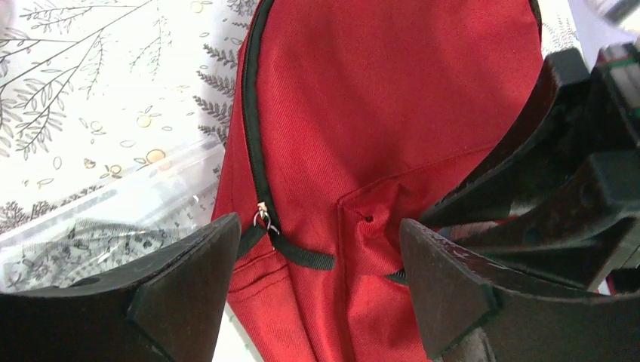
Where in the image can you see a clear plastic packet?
(90, 219)

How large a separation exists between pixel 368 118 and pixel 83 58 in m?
0.180

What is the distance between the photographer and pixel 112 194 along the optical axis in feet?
0.665

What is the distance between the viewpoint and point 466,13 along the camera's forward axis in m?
0.254

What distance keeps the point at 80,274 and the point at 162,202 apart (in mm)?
62

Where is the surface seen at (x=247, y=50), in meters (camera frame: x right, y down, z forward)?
(-0.041, -0.074, 0.177)

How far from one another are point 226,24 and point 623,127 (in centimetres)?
23.2

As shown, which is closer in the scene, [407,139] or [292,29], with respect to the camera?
[292,29]

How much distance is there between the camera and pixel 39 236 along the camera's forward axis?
0.610ft

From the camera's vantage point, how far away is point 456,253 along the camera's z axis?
0.098 meters

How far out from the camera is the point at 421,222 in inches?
8.11

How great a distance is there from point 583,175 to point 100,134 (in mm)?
243

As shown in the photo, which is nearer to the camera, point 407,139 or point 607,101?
point 607,101

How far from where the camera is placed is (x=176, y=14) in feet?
0.715

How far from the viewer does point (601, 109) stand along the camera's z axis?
0.379 feet

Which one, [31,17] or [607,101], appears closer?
[607,101]

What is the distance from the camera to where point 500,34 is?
0.908ft

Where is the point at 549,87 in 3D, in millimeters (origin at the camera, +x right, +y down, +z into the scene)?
(89, -38, 126)
